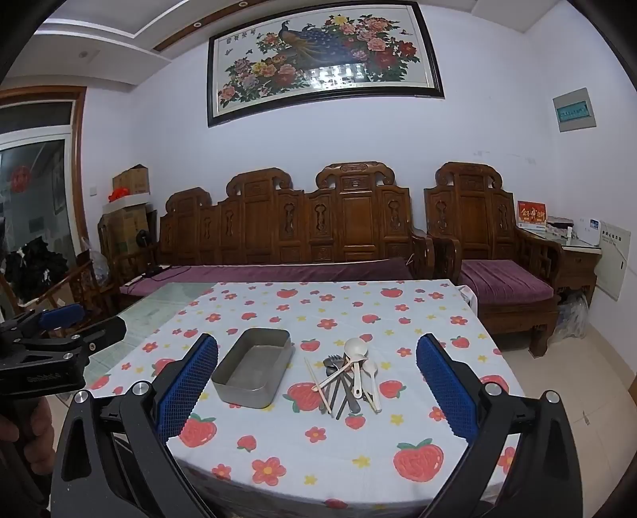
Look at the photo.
the spot at pixel (289,367) distance to camera: 525 mm
the spot at pixel (318,257) depth (from camera): 1628 mm
depth to the spot at pixel (172,325): 723 mm
the spot at pixel (162,338) depth: 650 mm
the spot at pixel (380,189) to the spot at pixel (493,291) dist: 948 mm
measured depth of the spot at pixel (493,291): 904 mm
